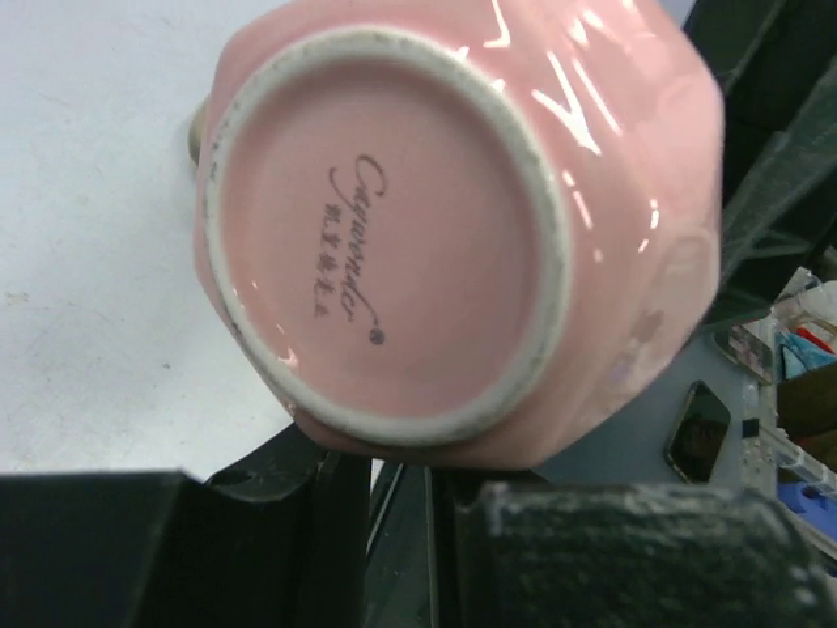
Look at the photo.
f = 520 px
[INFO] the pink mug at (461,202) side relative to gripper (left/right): Right.
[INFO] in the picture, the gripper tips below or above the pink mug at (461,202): Below.
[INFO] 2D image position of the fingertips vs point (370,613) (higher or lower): Higher.
